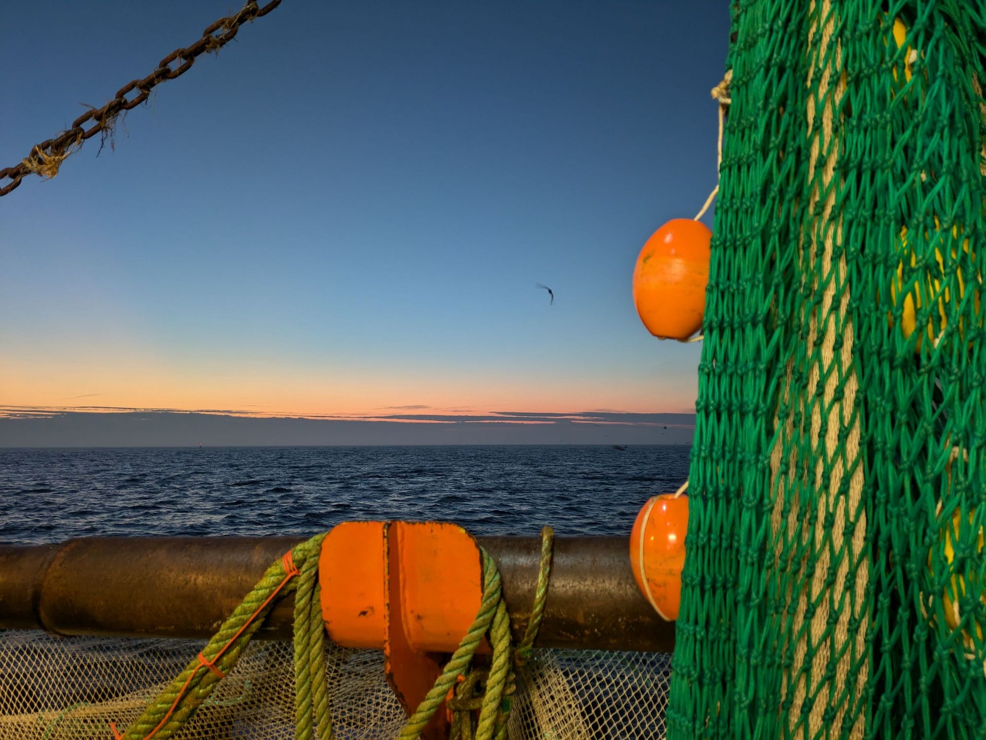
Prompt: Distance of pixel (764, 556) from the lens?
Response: Around 41.2 in.

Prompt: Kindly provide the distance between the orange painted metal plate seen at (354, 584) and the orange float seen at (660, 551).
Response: It's about 22.9 in.

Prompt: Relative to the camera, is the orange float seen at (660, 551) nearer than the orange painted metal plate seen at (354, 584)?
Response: yes

